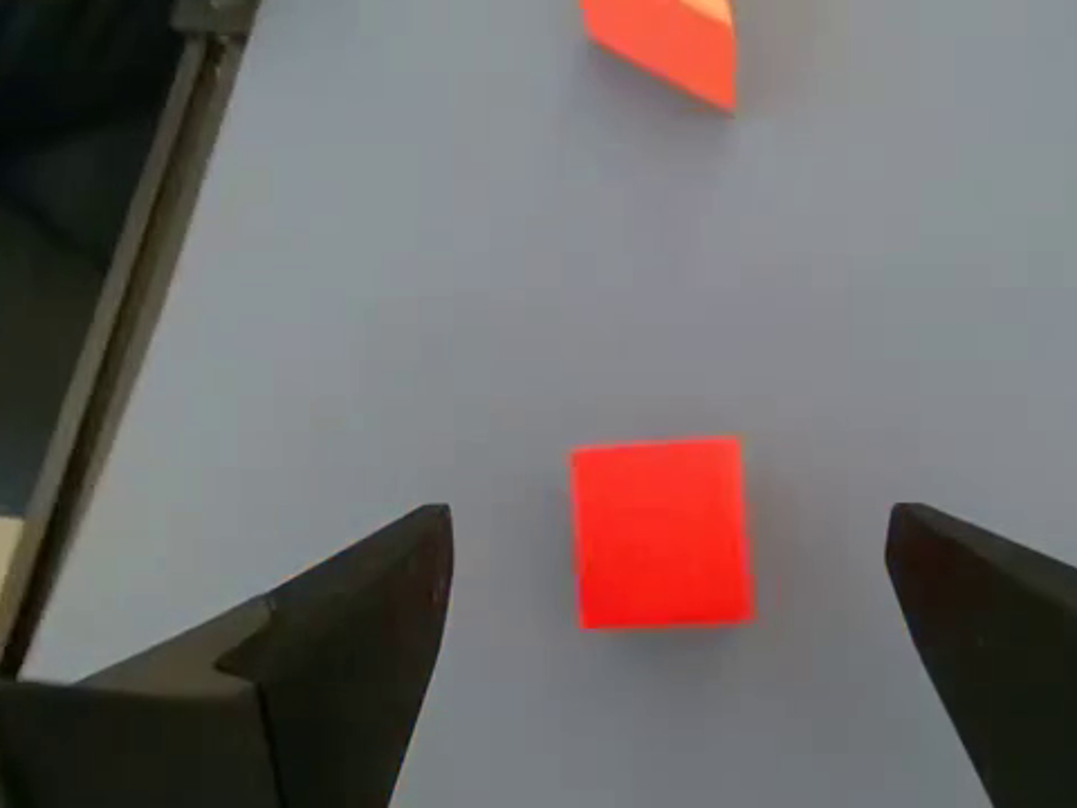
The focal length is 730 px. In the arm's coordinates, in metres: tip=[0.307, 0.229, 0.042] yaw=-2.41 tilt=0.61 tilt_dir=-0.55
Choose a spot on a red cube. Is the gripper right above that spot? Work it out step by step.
Red cube: at (658, 530)
Going straight down, the gripper lands at: (680, 535)
Offset right in the picture ≈ -0.004 m
Offset up in the picture ≈ 0.001 m
Picture right, in the arm's axes = (cos(yaw), sin(yaw)) = (cos(-2.41), sin(-2.41)) = (-0.744, -0.668)
Picture up, in the arm's axes = (-sin(yaw), cos(yaw)) = (0.668, -0.744)
Move = offset right × picture right + offset up × picture up = -0.004 × (-0.744, -0.668) + 0.001 × (0.668, -0.744) = (0.004, 0.002) m
Goal = tip + move = (0.307, 0.229) + (0.004, 0.002) = (0.311, 0.231) m
Length of the move = √(0.004² + 0.002²) = 0.004 m
Lined up (within 0.02 m)? 0.004 < 0.02, so yes
